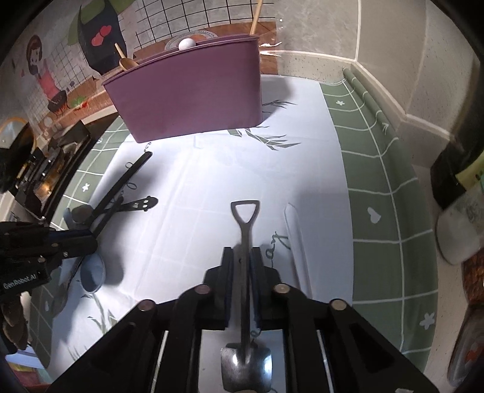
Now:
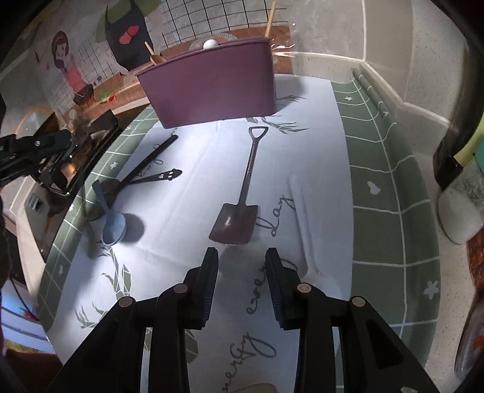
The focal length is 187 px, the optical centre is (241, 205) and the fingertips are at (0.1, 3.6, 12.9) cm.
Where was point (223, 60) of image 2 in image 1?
[201, 62]
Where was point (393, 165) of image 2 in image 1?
[393, 186]
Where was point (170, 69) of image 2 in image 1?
[141, 75]
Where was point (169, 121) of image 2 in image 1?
[142, 135]
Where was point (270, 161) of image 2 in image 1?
[259, 186]
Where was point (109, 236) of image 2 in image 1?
[88, 278]
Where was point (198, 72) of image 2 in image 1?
[173, 77]
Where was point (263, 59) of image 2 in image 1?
[248, 61]
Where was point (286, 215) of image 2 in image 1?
[281, 257]
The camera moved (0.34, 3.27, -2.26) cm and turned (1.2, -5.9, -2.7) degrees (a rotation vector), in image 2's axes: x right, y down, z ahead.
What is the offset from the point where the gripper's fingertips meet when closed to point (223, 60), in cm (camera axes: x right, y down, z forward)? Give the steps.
In image 1: (201, 62)
Lens distortion: too large to triangulate
Depth by eye ~ 16.5 cm
Right of the camera ~ -2.0 cm
Down from the camera ~ -16.6 cm
From the fingertips = (right, down, depth) - fingertips = (-2.0, -16.6, 16.5) - (0.1, 3.6, 12.9) = (-2.1, -20.2, 3.6) cm
Would closing now pinch that exact spot? no
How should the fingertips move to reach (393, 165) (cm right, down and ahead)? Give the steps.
In image 1: (393, 186)
Lens distortion: large, but it has little effect on this depth
With the camera's turn undone = (393, 186) rotated by (-1.2, 5.9, 2.7) degrees = (428, 197)
Shift in x = 428 - 393 = 35 px
Pixels from centre = 428 - 241 = 187 px
Depth = (focal length * move right - pixels from centre * move ahead) / shift = (187 * 0.34 - 187 * (-2.26)) / 35 = (63.58 - (-422.62)) / 35 = 486.2 / 35 = 13.9 cm
Right of the camera ~ 15.4 cm
Down from the camera ~ -4.1 cm
From the fingertips = (right, down, depth) - fingertips = (15.4, -4.1, 13.9) - (0.1, 3.6, 12.9) = (15.3, -7.7, 1.0) cm
Would closing now pinch that exact spot? no
